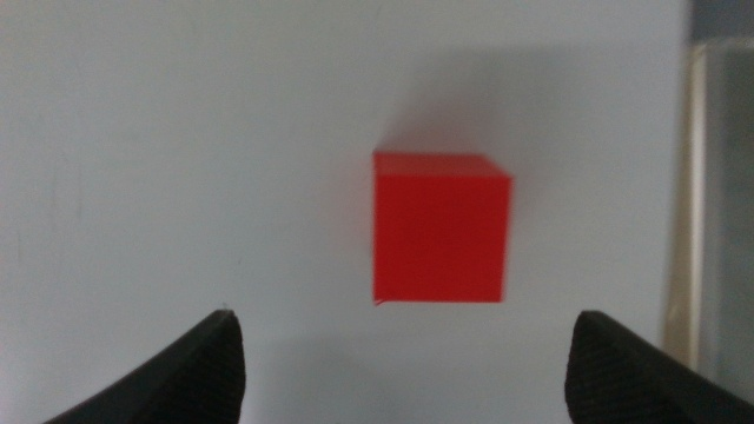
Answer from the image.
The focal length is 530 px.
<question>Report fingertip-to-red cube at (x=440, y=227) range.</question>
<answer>7.3 centimetres</answer>
